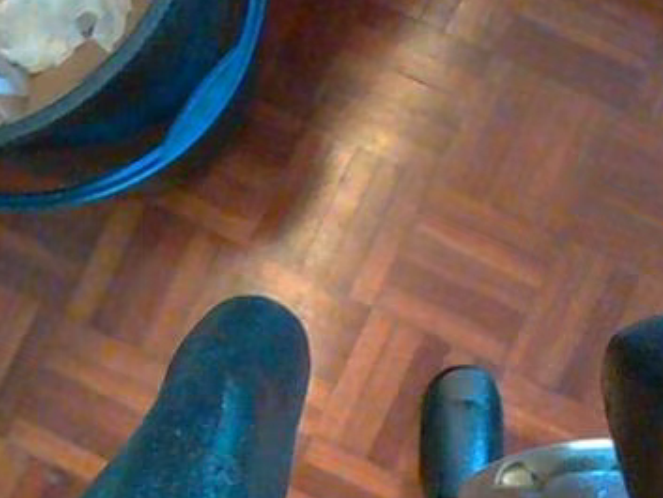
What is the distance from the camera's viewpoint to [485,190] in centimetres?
66.6

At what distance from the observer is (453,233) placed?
2.184ft

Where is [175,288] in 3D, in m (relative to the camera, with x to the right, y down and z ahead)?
(-0.139, 0.037, 0.698)

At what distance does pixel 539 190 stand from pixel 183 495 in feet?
2.080

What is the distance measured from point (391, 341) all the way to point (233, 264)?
15.5 cm

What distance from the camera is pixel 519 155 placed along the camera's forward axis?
2.185 ft

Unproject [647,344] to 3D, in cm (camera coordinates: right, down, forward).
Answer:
(3.8, 1.2, 8.9)

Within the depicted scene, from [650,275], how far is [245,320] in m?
0.618

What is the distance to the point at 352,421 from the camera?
66.3cm

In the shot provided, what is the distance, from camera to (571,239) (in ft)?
2.143

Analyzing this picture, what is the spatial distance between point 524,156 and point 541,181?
26mm

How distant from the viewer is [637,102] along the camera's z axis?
2.167ft

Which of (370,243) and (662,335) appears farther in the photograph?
(370,243)

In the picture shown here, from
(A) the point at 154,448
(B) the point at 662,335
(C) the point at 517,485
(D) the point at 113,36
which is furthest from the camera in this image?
(D) the point at 113,36

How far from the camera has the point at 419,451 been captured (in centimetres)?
61.9

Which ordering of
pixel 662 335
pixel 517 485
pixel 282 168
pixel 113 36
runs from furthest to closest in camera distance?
pixel 282 168, pixel 113 36, pixel 517 485, pixel 662 335

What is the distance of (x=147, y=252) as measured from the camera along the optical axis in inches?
27.55

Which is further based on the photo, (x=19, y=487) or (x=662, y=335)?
(x=19, y=487)

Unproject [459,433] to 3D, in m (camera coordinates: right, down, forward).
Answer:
(0.101, 0.147, 0.592)

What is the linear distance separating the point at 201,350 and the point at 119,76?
396 mm

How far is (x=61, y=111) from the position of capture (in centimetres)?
44.9

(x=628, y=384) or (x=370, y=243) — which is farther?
(x=370, y=243)

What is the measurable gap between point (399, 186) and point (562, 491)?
459 mm
